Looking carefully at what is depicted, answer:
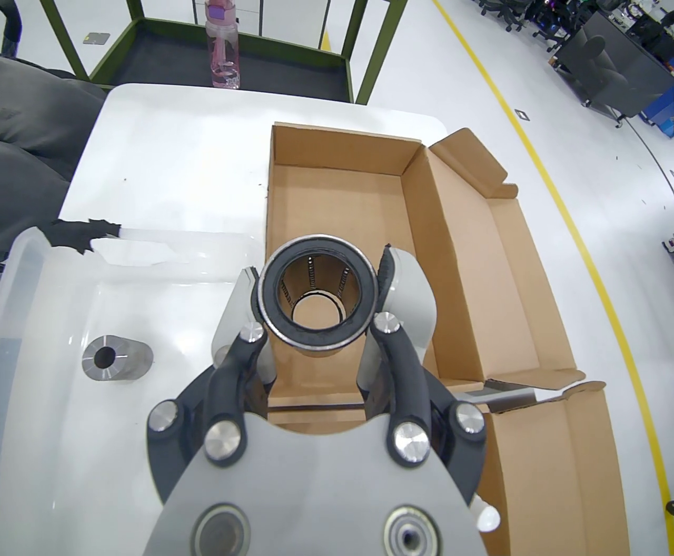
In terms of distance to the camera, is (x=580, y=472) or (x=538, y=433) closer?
(x=538, y=433)

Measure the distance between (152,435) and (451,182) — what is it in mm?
422

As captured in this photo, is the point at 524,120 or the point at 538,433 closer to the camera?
the point at 538,433

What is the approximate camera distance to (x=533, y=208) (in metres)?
1.45

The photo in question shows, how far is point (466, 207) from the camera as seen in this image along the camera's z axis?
37.7 cm

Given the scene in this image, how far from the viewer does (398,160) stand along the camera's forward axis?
38.4 cm

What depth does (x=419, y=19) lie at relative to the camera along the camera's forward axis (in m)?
2.17

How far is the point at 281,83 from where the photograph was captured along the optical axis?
28.84 inches

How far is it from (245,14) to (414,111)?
115.4cm

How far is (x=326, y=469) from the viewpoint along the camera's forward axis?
0.175ft

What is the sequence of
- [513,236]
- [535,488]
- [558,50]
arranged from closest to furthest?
1. [535,488]
2. [513,236]
3. [558,50]

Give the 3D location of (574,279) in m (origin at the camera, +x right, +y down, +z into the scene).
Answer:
(1.342, 0.056, 1.315)

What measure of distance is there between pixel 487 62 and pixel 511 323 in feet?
9.52

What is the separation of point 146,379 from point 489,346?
364 mm

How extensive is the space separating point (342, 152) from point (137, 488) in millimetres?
449

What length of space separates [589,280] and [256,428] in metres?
1.97

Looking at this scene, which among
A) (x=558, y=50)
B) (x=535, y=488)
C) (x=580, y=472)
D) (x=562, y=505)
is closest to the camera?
(x=535, y=488)

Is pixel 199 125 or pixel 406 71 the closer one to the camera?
pixel 199 125

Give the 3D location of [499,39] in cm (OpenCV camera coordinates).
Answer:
(183.3, -251.2, 251.3)

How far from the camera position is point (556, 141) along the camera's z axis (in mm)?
1873

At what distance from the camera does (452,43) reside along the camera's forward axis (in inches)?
83.32

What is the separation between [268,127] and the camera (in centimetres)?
40.6

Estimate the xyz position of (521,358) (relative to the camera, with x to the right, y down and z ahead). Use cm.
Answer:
(25.7, 12.1, 33.0)
